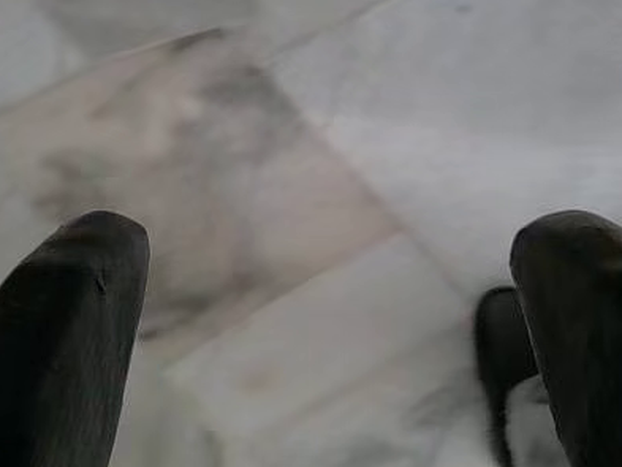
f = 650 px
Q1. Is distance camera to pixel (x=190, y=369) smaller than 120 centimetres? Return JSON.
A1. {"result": true}

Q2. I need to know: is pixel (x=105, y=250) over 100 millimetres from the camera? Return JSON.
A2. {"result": false}

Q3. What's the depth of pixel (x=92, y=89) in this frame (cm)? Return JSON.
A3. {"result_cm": 72.2}

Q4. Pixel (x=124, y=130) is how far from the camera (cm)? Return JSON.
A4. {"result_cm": 71.1}

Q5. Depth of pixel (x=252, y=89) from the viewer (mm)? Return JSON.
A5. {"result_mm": 683}

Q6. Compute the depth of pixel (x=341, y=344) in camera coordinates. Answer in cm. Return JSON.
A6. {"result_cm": 68.4}

